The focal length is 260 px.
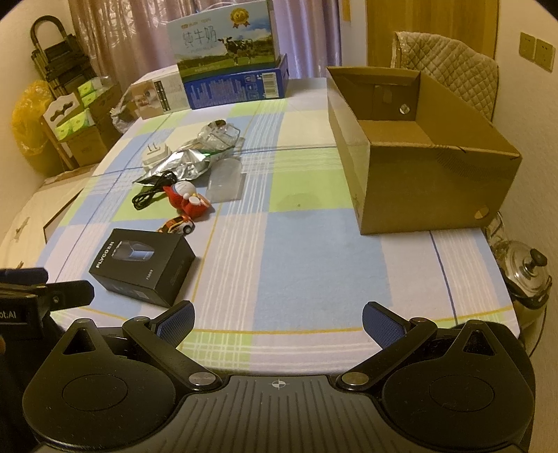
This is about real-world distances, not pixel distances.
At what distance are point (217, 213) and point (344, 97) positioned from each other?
35.8 centimetres

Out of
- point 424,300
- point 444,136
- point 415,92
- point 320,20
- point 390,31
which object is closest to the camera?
point 424,300

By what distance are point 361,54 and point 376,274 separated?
2.880ft

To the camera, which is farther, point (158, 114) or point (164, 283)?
point (158, 114)

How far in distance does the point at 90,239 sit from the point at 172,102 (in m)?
0.503

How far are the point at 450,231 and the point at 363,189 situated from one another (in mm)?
150

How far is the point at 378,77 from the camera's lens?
1.403 ft

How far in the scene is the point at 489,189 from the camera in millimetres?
240

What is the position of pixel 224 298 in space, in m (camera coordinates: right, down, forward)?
(-0.060, 0.064, 0.286)

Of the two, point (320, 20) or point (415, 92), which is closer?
point (415, 92)

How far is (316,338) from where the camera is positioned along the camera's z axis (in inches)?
9.60

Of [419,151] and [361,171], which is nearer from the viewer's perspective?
[419,151]

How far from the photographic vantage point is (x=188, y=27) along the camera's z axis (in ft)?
1.564

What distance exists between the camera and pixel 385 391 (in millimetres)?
50

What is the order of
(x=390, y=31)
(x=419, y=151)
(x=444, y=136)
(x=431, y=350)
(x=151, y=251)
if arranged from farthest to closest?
(x=390, y=31)
(x=444, y=136)
(x=151, y=251)
(x=419, y=151)
(x=431, y=350)

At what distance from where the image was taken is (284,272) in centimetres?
29.8

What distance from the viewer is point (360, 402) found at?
0.158 ft

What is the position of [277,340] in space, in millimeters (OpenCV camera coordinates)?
(0, 99, 247)

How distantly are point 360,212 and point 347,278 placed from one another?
0.083m

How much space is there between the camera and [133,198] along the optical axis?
0.412 m

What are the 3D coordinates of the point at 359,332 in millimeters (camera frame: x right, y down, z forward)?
(81, 91, 241)

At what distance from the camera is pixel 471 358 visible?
0.054 meters

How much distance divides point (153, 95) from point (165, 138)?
214 millimetres
